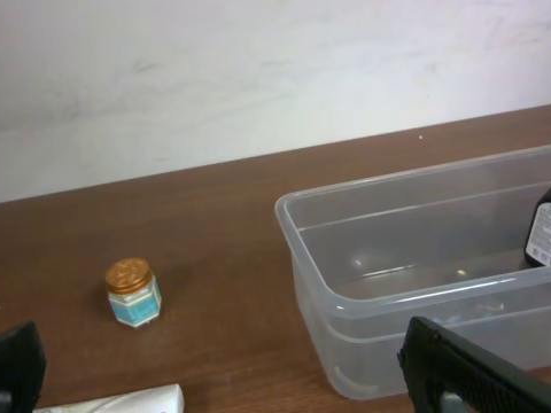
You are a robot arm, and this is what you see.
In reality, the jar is 4.2 cm wide.
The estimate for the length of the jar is 5.9 cm.
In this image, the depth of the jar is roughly 31.5 cm.
